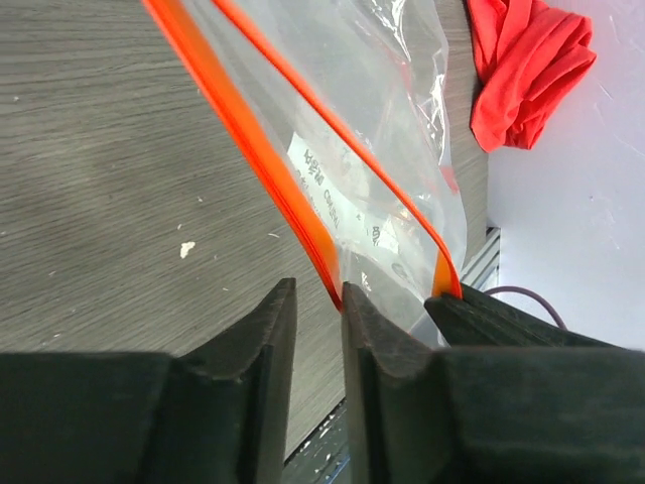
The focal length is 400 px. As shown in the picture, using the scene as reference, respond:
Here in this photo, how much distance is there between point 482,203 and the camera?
60.1 cm

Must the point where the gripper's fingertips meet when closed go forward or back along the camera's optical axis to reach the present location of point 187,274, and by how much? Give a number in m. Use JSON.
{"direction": "forward", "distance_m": 0.065}

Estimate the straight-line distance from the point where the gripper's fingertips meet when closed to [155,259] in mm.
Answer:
96

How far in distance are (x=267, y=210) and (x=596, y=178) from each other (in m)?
0.539

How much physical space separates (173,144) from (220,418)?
0.175 m

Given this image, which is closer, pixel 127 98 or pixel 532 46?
pixel 127 98

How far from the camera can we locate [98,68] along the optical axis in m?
0.166

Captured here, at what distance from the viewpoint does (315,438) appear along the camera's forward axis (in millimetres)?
334

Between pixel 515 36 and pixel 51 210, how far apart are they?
54.6cm

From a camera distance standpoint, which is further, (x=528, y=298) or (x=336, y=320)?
(x=528, y=298)

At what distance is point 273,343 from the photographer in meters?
0.086

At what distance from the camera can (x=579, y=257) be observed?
0.622 m

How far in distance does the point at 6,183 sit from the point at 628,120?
26.05 inches

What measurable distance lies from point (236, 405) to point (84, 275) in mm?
156

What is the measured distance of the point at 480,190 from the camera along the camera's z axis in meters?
0.584

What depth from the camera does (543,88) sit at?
1.630 feet

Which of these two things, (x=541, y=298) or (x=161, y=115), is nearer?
(x=161, y=115)

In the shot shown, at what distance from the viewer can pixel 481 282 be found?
25.76 inches

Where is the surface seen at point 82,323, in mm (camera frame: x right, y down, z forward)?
(-107, 35, 175)

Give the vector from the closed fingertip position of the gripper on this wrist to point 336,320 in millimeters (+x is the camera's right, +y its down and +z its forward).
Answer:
(13, 47, 184)

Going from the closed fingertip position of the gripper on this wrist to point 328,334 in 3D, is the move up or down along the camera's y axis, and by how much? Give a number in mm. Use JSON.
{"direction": "down", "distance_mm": 58}

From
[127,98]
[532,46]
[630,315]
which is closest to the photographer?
[127,98]

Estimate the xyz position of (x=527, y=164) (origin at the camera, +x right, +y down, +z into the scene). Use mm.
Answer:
(322, -124, 616)

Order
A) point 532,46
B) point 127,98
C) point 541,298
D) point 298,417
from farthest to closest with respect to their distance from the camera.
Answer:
1. point 541,298
2. point 532,46
3. point 298,417
4. point 127,98

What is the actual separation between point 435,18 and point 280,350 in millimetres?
416

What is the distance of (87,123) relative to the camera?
6.50 inches

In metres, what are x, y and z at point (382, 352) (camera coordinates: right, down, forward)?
(0.012, 0.022, 0.081)
